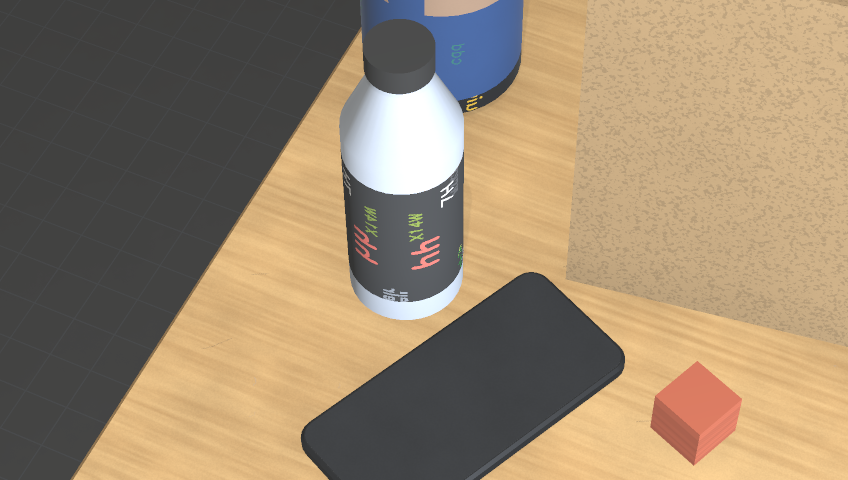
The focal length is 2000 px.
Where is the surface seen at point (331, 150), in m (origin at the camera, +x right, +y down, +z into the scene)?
(-0.046, -0.045, 0.997)

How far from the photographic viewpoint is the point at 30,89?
6.429ft

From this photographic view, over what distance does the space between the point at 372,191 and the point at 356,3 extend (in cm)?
118.1

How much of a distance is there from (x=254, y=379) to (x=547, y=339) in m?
0.136

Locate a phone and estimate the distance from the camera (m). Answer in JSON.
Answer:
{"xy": [469, 391], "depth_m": 0.904}

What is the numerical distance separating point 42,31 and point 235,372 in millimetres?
1154

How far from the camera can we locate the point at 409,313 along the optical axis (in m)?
0.933

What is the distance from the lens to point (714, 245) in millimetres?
895

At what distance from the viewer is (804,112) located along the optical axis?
0.807 m

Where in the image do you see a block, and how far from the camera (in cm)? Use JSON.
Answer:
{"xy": [695, 413], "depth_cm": 87.4}

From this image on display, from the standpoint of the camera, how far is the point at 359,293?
0.939 meters

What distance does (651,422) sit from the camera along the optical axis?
89.8cm

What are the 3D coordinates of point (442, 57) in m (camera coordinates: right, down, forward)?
(0.009, -0.088, 0.966)

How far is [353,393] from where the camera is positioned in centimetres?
90.4

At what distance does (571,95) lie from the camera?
1016 millimetres

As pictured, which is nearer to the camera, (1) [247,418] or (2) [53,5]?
(1) [247,418]

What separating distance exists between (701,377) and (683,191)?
0.274 ft

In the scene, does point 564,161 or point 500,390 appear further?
point 564,161

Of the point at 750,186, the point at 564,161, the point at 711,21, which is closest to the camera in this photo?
the point at 711,21
